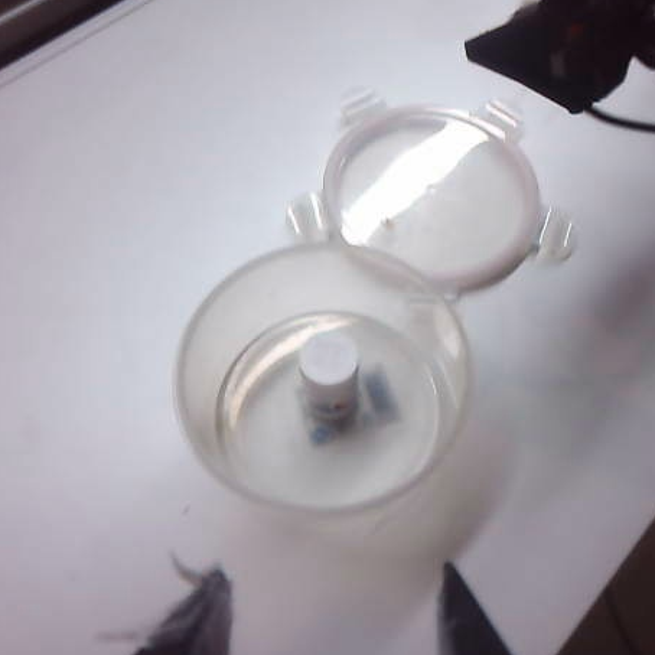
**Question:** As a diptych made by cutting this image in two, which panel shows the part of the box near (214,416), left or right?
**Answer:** left

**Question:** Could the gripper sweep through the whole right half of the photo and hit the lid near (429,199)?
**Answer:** yes

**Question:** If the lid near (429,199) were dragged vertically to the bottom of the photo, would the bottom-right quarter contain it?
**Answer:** yes

